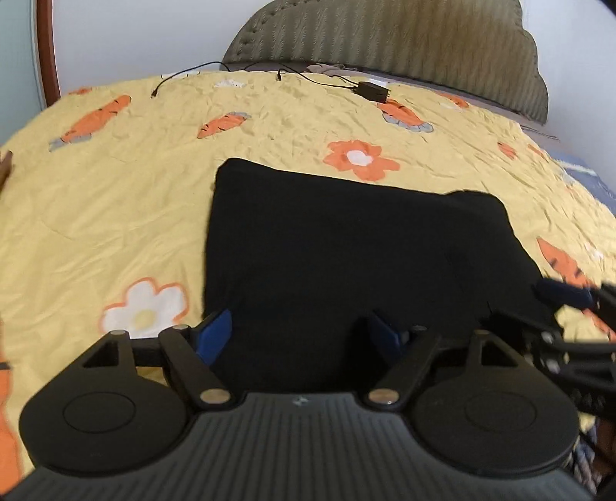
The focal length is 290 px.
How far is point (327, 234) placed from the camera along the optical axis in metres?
0.192

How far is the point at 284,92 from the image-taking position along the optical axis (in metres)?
0.514

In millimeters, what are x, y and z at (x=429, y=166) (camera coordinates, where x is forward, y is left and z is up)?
(357, -177, 107)

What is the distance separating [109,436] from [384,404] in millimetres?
62

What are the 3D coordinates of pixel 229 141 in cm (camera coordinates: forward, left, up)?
(34.1, 9.0, 13.1)

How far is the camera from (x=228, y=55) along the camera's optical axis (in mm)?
900

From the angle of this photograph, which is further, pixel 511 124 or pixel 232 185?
pixel 511 124

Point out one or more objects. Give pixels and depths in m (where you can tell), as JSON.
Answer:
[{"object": "black pants", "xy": [346, 251], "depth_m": 0.187}, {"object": "bed", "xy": [115, 215], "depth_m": 0.224}, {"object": "small black charger", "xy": [372, 92], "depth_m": 0.573}, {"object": "thin cable", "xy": [320, 83]}]

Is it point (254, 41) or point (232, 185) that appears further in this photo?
point (254, 41)

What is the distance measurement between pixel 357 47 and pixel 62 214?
1.169 metres

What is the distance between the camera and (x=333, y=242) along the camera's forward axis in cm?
18.9

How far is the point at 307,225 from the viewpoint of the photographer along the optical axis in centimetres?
19.4

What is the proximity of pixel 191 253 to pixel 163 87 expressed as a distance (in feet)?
1.728

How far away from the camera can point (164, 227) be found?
0.725 ft

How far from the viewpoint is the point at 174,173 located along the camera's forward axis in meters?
0.280

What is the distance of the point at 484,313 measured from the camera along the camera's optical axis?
0.535 ft

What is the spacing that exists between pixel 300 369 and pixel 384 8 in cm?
127.8

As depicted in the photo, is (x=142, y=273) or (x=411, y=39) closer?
(x=142, y=273)
